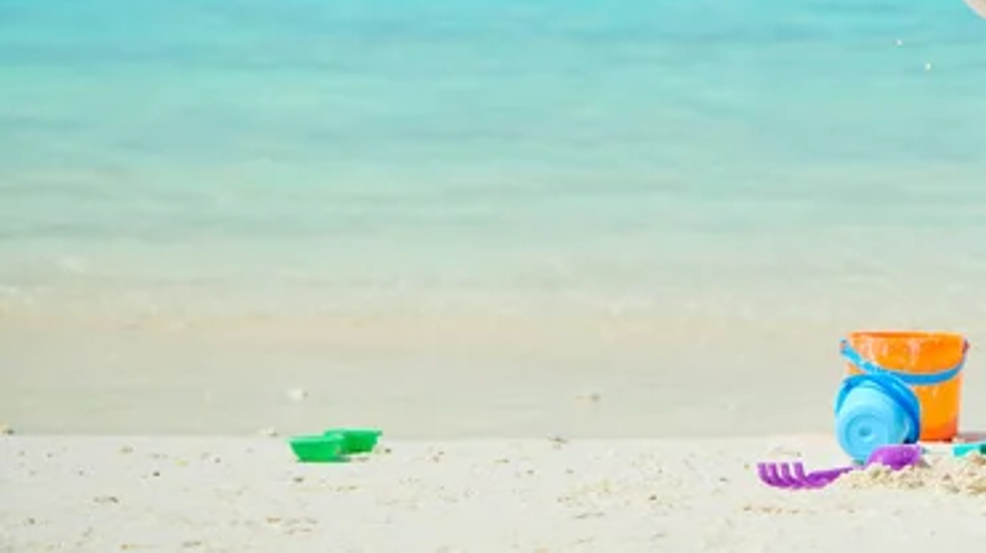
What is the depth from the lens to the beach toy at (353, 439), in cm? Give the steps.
Edges: (325, 434), (381, 430)
True size across the line of sight ≈ 9.5 cm
Size in the image = sqrt((381 - 325)^2 + (434 - 430)^2) = 56 px
Focal length ≈ 4650 px
Depth = focal length * true size / size in the image = 4650 * 9.5 / 56 = 788.8 cm
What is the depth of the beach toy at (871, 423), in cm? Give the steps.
Edges: (863, 372), (863, 464)
True size across the line of sight ≈ 15.3 cm
Size in the image = 464 - 372 = 92 px
Depth = focal length * true size / size in the image = 4650 * 15.3 / 92 = 773.3 cm
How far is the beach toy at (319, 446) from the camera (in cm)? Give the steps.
Edges: (289, 448), (343, 444)
True size across the line of sight ≈ 9.0 cm
Size in the image = sqrt((343 - 289)^2 + (448 - 444)^2) = 54 px
Depth = focal length * true size / size in the image = 4650 * 9.0 / 54 = 775.0 cm
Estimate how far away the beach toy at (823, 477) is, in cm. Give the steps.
Edges: (759, 478), (922, 457)
True size across the line of sight ≈ 25.9 cm
Size in the image = sqrt((922 - 759)^2 + (478 - 457)^2) = 164 px
Depth = focal length * true size / size in the image = 4650 * 25.9 / 164 = 734.4 cm
